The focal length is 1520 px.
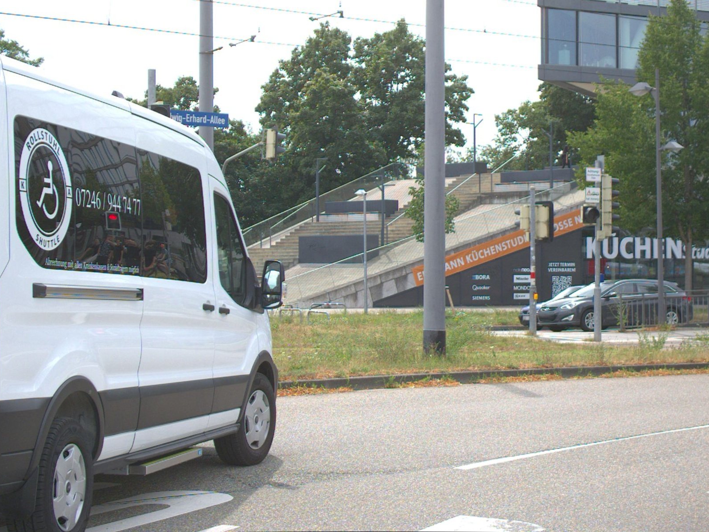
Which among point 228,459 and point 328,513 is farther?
point 228,459

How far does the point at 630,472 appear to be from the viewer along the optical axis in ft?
38.9

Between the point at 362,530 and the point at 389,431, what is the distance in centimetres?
494

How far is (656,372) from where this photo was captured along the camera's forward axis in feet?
67.9

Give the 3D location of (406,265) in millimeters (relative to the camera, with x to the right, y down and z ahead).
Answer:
(2177, -4, 63451)

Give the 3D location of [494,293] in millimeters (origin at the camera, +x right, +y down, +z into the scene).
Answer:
(5975, 1182, 64992)

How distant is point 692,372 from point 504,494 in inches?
440

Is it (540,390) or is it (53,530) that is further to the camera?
(540,390)

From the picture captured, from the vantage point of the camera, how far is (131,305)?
27.5 feet

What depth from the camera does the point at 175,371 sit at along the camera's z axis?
9119 millimetres

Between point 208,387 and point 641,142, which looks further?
point 641,142

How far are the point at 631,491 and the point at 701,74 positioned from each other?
45484 mm

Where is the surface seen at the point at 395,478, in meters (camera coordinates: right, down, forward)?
(0.30, 1.56, 11.26)

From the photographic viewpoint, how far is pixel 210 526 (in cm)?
905

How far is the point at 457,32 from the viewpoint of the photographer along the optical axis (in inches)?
886

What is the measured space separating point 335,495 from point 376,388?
717 cm

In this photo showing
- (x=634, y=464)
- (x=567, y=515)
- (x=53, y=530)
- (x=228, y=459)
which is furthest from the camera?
(x=634, y=464)

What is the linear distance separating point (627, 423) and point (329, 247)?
173 ft

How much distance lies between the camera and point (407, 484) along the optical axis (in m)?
10.9

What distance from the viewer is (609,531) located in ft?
30.1

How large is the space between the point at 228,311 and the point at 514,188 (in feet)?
204

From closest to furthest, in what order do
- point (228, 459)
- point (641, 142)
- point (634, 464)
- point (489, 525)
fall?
1. point (489, 525)
2. point (228, 459)
3. point (634, 464)
4. point (641, 142)

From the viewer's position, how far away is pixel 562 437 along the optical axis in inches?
544
